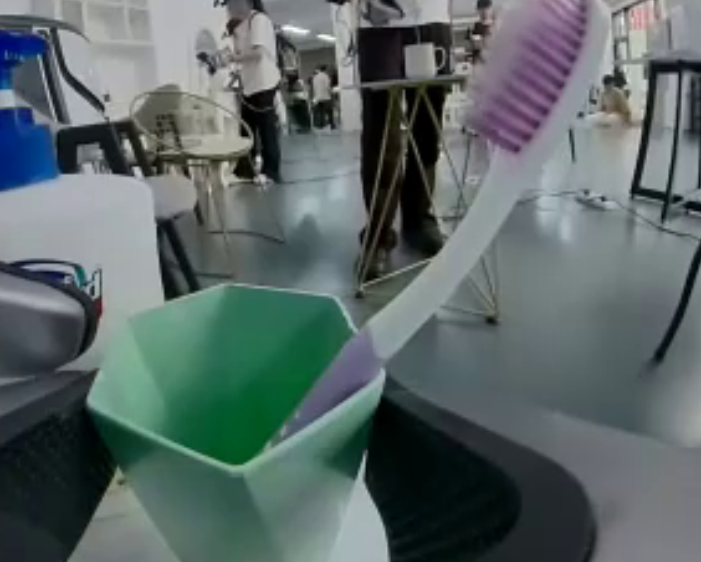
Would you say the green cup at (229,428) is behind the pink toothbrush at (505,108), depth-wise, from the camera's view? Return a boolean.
true
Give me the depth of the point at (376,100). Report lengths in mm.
about 1250 millimeters
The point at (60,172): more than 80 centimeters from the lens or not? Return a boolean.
false
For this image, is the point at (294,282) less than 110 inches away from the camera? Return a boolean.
true
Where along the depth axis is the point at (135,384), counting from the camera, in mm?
about 91 millimeters
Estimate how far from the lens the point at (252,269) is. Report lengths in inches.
about 55.3 inches
